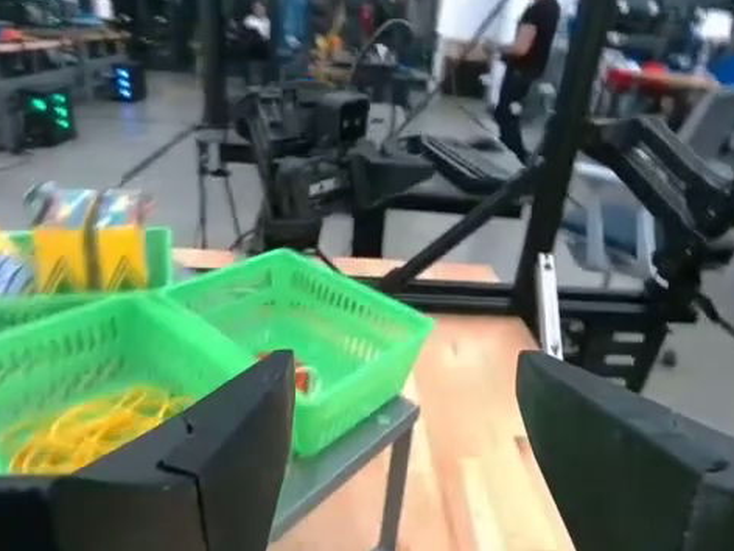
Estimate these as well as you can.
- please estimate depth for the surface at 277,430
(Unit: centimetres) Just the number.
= 9.0
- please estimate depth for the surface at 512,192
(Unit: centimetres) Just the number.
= 67.4
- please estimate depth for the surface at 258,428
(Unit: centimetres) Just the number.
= 7.9
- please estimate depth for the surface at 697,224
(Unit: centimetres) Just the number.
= 73.8
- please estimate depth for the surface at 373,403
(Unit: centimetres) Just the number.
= 31.3
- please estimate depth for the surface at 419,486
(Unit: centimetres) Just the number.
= 46.5
